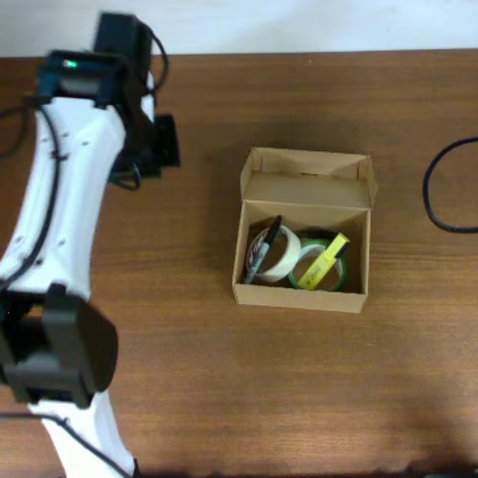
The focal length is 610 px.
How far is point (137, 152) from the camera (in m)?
0.68
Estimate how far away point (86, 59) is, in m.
0.55
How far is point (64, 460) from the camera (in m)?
0.60
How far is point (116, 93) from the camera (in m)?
0.54
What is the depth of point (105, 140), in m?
0.53
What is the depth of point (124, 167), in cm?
71.8
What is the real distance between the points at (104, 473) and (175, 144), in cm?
37.3
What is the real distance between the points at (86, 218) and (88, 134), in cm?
7.3
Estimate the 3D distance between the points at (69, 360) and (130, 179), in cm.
30.8
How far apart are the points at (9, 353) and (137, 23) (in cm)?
35.8
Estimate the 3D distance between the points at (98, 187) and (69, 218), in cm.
5.2
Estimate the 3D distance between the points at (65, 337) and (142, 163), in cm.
29.9
